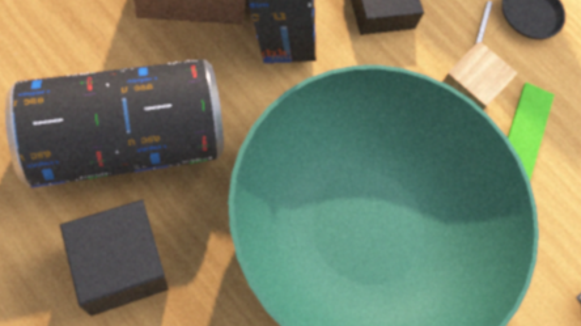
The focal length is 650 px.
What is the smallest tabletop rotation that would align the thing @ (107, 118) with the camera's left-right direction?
12 degrees
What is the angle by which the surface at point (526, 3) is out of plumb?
90 degrees
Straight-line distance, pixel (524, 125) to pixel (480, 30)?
8 cm
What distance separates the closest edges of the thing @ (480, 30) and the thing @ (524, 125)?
4 cm
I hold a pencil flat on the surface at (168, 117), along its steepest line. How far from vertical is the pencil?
64 degrees
